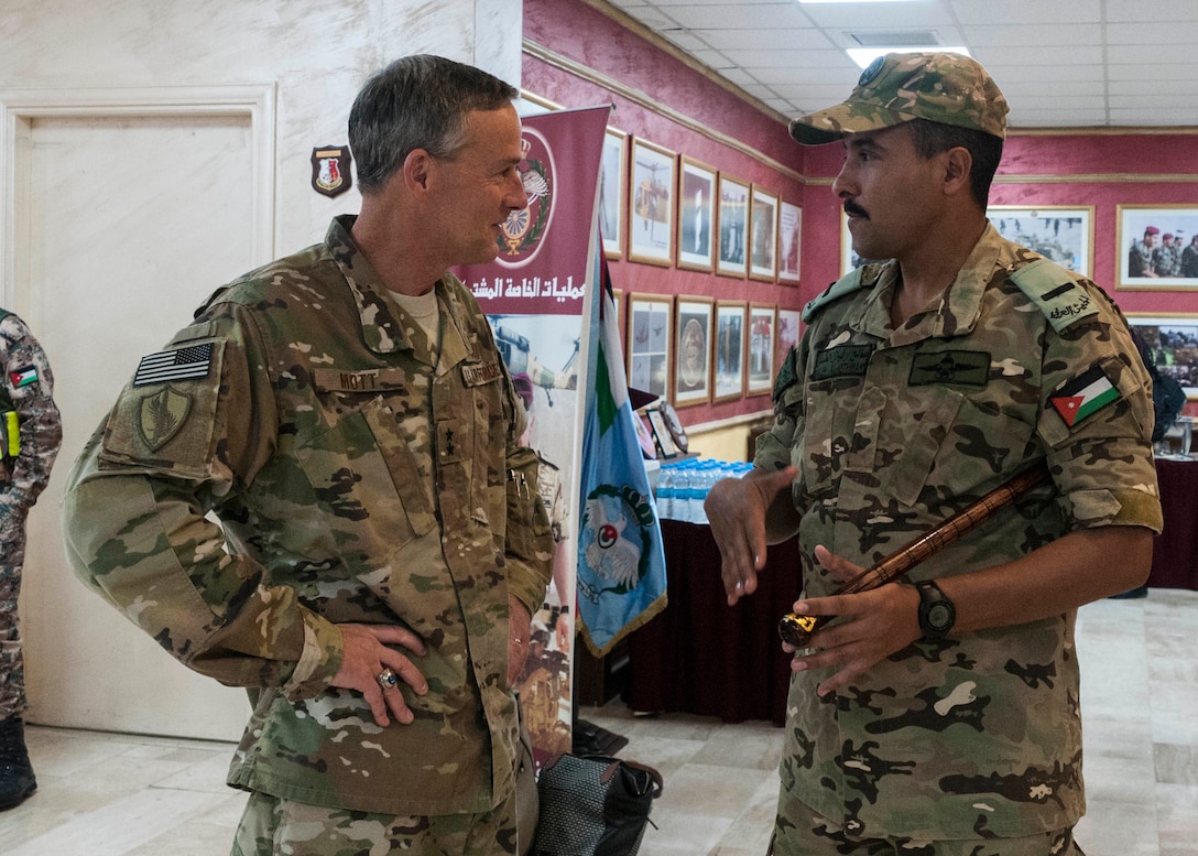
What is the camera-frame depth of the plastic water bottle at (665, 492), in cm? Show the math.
Opposite edges: (663, 465), (666, 519)
Actual span across the view: about 23.4 cm
Apparent span = sqrt((666 - 663)^2 + (519 - 465)^2) = 54 px
Focal length: about 1270 px
Distance from the camera = focal length * actual span / apparent span = 1270 * 23.4 / 54 = 550.3 cm
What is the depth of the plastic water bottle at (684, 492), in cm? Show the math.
Opposite edges: (683, 462), (683, 521)
Actual span across the view: about 25.0 cm
Apparent span = 521 - 462 = 59 px
Distance from the camera = focal length * actual span / apparent span = 1270 * 25.0 / 59 = 538.1 cm
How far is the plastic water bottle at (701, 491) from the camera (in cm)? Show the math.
Opposite edges: (708, 459), (694, 522)
Actual span across the view: about 28.3 cm
Apparent span = sqrt((708 - 694)^2 + (522 - 459)^2) = 65 px
Distance from the camera = focal length * actual span / apparent span = 1270 * 28.3 / 65 = 552.9 cm
